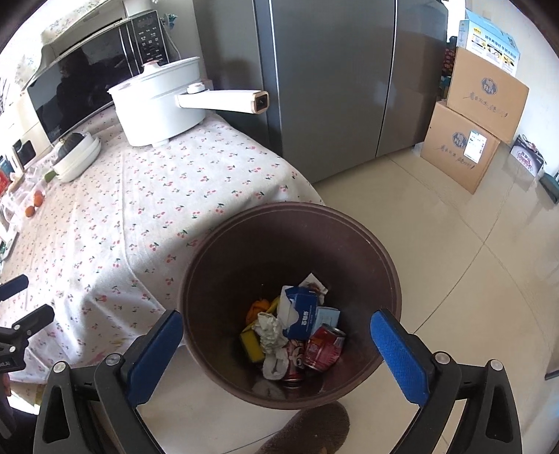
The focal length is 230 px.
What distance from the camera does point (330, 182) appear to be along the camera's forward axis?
2.489ft

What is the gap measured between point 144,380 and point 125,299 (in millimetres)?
248

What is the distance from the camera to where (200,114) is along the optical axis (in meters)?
0.471

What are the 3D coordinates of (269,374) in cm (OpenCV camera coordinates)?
(-1.8, 26.9, 35.1)

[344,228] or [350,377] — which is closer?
[350,377]

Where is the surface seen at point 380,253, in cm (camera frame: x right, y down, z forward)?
(12.5, 3.1, 25.8)

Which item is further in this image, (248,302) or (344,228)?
(248,302)

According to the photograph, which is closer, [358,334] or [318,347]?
[358,334]

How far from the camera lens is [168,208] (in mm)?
288

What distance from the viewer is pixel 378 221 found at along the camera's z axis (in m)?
0.647

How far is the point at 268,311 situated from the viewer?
1.404 ft

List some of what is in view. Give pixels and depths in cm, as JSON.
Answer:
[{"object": "table", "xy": [137, 222], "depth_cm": 27.3}, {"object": "bin", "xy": [386, 267], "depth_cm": 24.7}, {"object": "red can", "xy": [324, 346], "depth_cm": 35.8}, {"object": "yellow sponge", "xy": [251, 344], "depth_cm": 37.4}, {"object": "blue-and-white carton", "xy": [301, 311], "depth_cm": 40.4}]

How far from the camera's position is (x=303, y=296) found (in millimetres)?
414

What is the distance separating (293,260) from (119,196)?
339mm

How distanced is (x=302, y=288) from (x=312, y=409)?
25.4cm

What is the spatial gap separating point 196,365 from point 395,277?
45.6 cm

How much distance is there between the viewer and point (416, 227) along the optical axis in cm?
62.9

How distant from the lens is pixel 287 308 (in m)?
0.404
